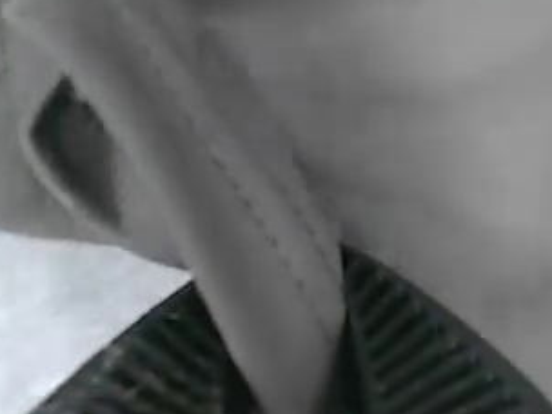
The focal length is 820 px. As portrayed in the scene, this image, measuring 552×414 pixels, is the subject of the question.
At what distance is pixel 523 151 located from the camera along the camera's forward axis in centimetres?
14.3

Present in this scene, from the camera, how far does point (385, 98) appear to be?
0.143 meters

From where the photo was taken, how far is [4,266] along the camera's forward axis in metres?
0.193

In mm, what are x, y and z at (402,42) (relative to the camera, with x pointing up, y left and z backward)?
(28, -21, -136)

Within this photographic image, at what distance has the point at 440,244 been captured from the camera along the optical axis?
15.6 cm

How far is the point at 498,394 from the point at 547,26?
0.209 ft

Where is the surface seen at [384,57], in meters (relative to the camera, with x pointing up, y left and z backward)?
(0.026, -0.018, -0.139)

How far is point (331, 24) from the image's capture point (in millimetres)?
138

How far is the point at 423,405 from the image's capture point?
97 millimetres

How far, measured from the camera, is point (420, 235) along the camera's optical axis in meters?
0.156

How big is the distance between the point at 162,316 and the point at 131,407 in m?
0.017

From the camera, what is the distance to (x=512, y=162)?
144 mm

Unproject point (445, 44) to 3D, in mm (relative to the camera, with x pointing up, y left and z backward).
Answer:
(27, -28, -135)

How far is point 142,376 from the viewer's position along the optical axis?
0.102 meters
